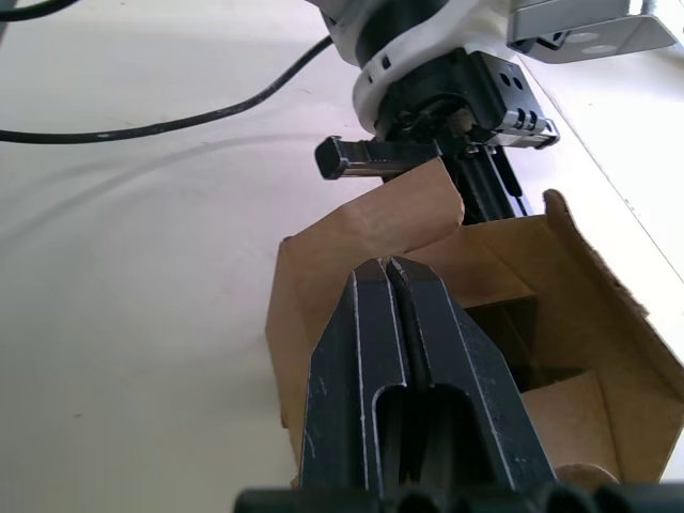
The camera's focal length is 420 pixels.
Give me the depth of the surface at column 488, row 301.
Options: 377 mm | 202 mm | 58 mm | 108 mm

108 mm

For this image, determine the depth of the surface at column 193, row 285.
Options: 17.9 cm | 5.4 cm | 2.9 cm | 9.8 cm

17.9 cm

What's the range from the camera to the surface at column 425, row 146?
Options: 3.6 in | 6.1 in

6.1 in

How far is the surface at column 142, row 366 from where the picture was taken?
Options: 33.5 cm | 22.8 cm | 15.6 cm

15.6 cm

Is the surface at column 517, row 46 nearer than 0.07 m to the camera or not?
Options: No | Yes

No

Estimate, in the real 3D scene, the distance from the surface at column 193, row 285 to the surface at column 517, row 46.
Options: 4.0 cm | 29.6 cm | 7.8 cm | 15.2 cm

15.2 cm

